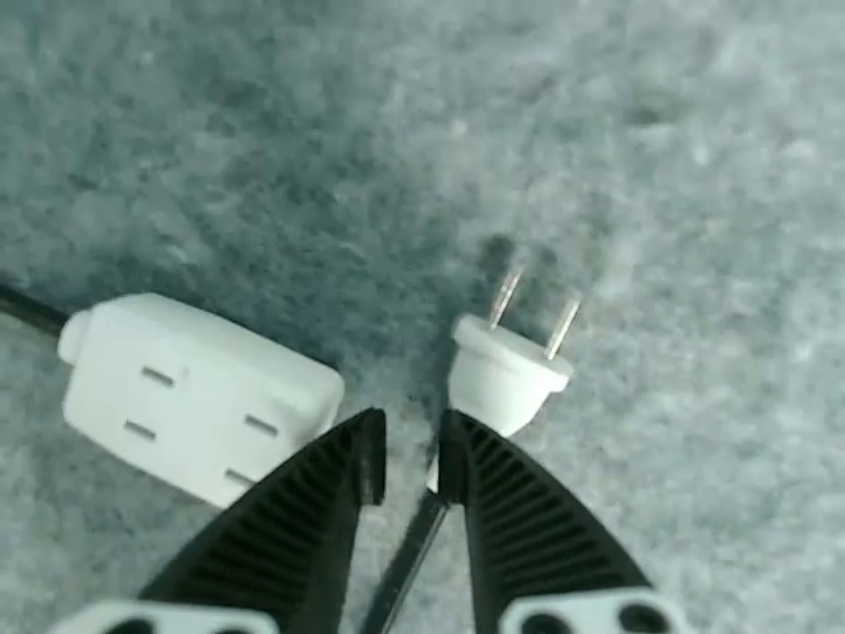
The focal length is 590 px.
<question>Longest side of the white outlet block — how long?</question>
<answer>52 millimeters</answer>
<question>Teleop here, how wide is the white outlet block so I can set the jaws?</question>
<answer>32 millimeters</answer>
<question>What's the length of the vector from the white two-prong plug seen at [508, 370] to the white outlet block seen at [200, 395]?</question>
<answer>58 millimeters</answer>
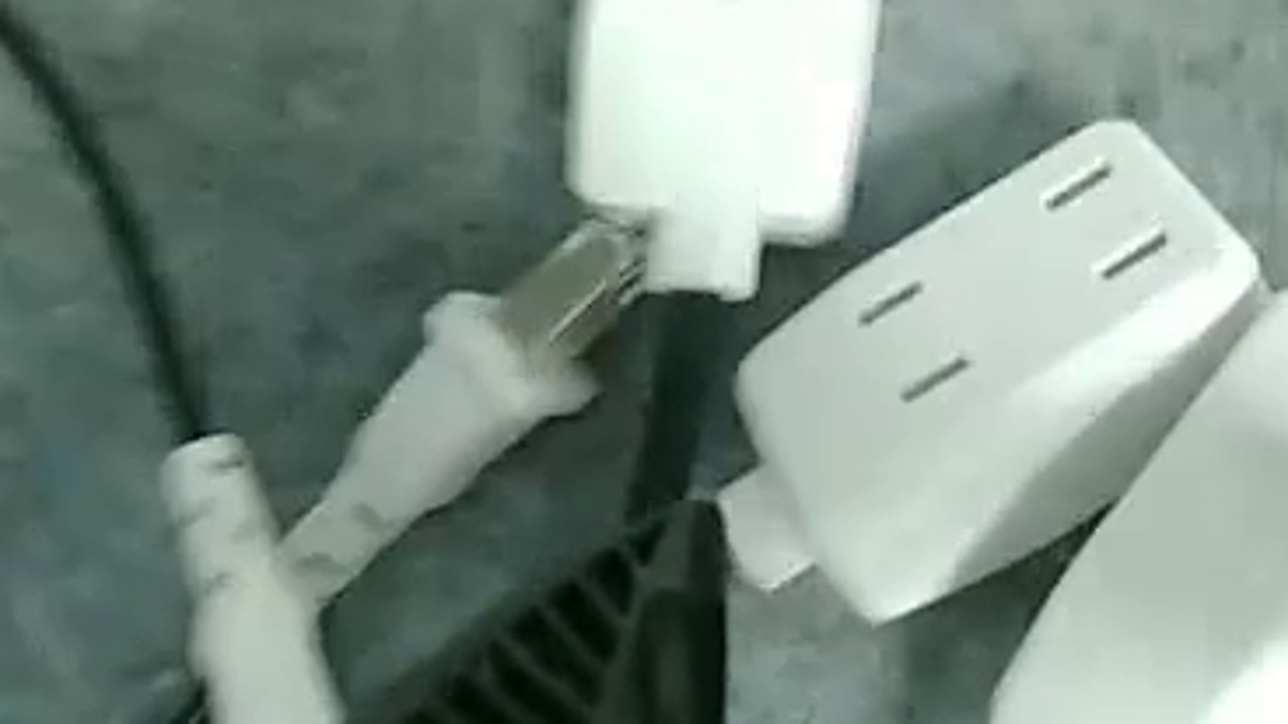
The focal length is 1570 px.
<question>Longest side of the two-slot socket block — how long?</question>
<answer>52 millimeters</answer>
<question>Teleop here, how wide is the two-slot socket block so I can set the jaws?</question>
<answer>33 millimeters</answer>
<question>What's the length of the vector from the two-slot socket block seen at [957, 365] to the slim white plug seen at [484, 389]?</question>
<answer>48 millimeters</answer>
